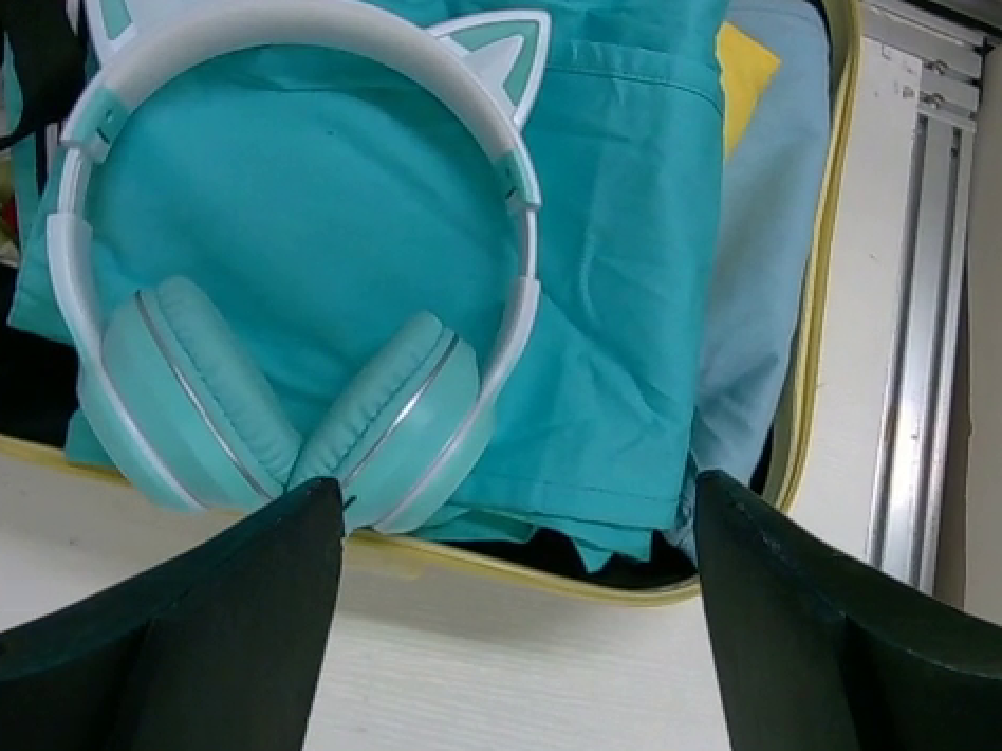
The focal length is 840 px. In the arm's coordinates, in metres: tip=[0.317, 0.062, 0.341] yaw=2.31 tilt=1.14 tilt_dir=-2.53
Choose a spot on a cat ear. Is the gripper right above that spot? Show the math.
Cat ear: at (504, 43)
Going straight down, the gripper lands at: (411, 553)
Gap right in the image ≈ 0.023 m
Gap up in the image ≈ 0.189 m
Image right, in the arm's axes = (cos(yaw), sin(yaw)) = (cos(2.31), sin(2.31)) = (-0.674, 0.739)
Image up, in the arm's axes = (-sin(yaw), cos(yaw)) = (-0.739, -0.674)
Move = gap right × image right + gap up × image up = 0.023 × (-0.674, 0.739) + 0.189 × (-0.739, -0.674) = (-0.155, -0.110) m
Target = tip + move = (0.317, 0.062) + (-0.155, -0.110) = (0.162, -0.048) m
Distance to move = √((-0.155)² + (-0.110)²) = 0.190 m
Lined up (within 0.02 m)? 0.190 ≥ 0.02, so no
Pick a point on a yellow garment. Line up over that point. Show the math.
Yellow garment: at (747, 64)
Going straight down, the gripper lands at: (411, 553)
Gap right in the image ≈ 0.136 m
Gap up in the image ≈ 0.209 m
Image right, in the arm's axes = (cos(yaw), sin(yaw)) = (cos(2.31), sin(2.31)) = (-0.674, 0.739)
Image up, in the arm's axes = (-sin(yaw), cos(yaw)) = (-0.739, -0.674)
Move = gap right × image right + gap up × image up = 0.136 × (-0.674, 0.739) + 0.209 × (-0.739, -0.674) = (-0.246, -0.040) m
Target = tip + move = (0.317, 0.062) + (-0.246, -0.040) = (0.071, 0.022) m
Distance to move = √((-0.246)² + (-0.040)²) = 0.249 m
Lined up already (within 0.02 m)? 0.249 ≥ 0.02, so no
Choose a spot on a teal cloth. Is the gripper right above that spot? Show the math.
Teal cloth: at (297, 180)
Going straight down, the gripper lands at: (411, 553)
Gap right in the image ≈ -0.052 m
Gap up in the image ≈ 0.143 m
Image right, in the arm's axes = (cos(yaw), sin(yaw)) = (cos(2.31), sin(2.31)) = (-0.674, 0.739)
Image up, in the arm's axes = (-sin(yaw), cos(yaw)) = (-0.739, -0.674)
Move = gap right × image right + gap up × image up = -0.052 × (-0.674, 0.739) + 0.143 × (-0.739, -0.674) = (-0.071, -0.135) m
Target = tip + move = (0.317, 0.062) + (-0.071, -0.135) = (0.246, -0.073) m
Distance to move = √((-0.071)² + (-0.135)²) = 0.153 m
Lined up (within 0.02 m)? 0.153 ≥ 0.02, so no
